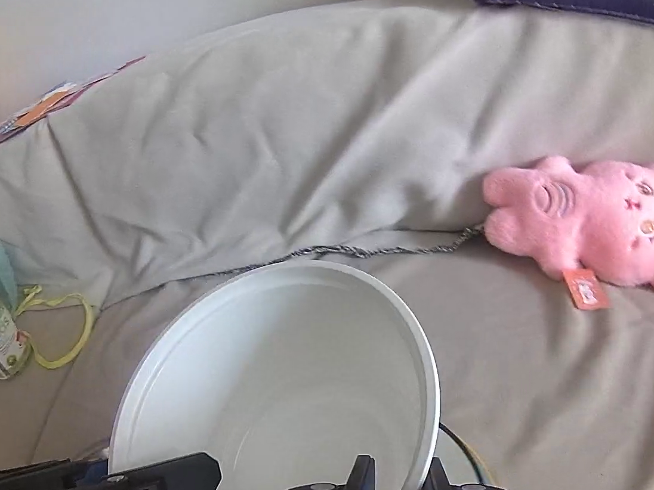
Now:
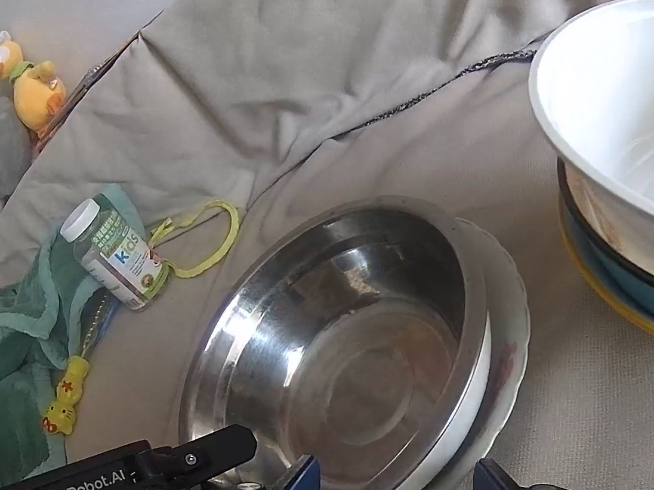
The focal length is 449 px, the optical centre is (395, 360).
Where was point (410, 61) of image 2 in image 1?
[255, 226]
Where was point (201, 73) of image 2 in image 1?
[87, 179]
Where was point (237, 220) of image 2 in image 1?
[90, 320]
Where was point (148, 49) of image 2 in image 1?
[50, 138]
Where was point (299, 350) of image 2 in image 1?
out of view
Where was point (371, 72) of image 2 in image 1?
[221, 226]
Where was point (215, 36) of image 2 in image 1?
[104, 151]
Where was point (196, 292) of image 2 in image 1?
[48, 386]
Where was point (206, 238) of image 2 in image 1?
[64, 330]
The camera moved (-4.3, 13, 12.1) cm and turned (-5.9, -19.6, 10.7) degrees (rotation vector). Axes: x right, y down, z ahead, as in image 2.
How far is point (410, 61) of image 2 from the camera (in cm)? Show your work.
Same point in image 1: (255, 226)
Lens distortion: too large to triangulate
Depth by eye ~ 42.0 cm
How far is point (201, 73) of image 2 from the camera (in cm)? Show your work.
Same point in image 1: (87, 179)
Lens distortion: too large to triangulate
Depth by eye ~ 44.0 cm
